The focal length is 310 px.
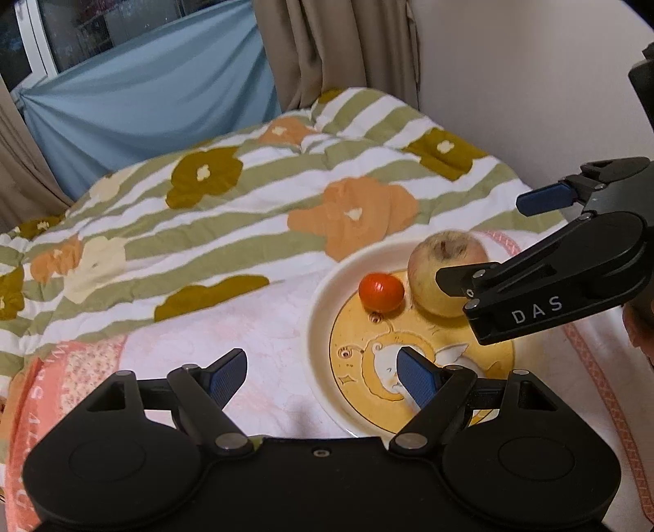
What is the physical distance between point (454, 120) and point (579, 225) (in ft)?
3.911

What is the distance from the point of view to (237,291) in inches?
21.68

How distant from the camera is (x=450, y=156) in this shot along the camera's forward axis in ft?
2.319

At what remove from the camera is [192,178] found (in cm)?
79.1

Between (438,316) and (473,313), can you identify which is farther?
(438,316)

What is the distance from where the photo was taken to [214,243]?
0.643 meters

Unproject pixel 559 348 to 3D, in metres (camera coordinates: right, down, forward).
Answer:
(0.222, 0.059, 0.215)

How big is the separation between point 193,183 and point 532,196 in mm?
826

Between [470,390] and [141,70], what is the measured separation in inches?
57.63

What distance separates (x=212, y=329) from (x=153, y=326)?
9.0 centimetres

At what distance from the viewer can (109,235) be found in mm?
732

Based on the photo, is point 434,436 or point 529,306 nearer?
point 434,436

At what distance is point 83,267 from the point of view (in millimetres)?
677

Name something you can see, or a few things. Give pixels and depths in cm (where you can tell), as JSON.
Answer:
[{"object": "apple", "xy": [433, 262]}, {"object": "mandarin", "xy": [381, 291], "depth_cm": 24.7}]

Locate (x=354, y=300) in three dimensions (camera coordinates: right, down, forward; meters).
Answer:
(0.030, 0.015, 0.276)

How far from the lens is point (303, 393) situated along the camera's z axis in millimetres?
235

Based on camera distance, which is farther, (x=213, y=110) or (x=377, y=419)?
(x=213, y=110)

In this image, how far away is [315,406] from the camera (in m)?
0.227
